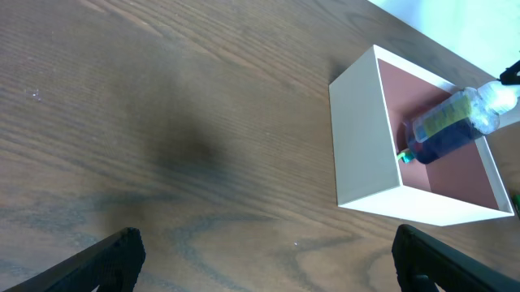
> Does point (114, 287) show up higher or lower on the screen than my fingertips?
Point (114, 287) is lower in the camera image.
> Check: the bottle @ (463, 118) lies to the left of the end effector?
No.
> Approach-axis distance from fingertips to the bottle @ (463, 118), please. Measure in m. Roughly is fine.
About 0.26 m along the axis.
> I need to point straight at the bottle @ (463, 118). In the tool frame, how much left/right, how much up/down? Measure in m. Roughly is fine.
The gripper should go 0.27 m to the right and 0.05 m down.
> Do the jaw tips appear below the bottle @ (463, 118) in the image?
Yes.
